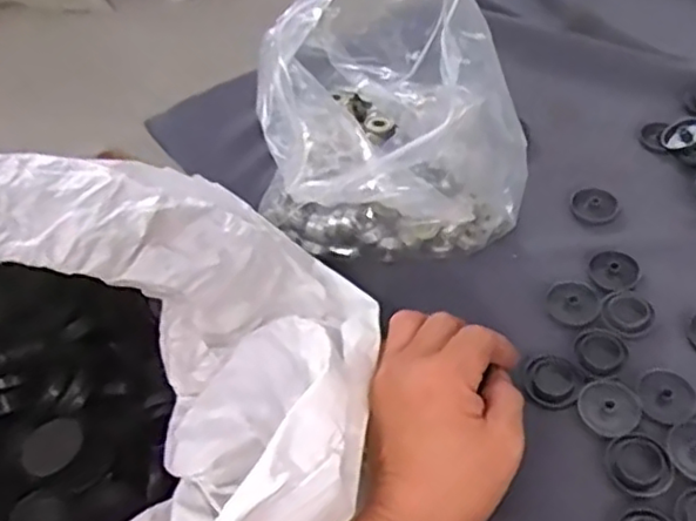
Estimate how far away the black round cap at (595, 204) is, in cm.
51.6
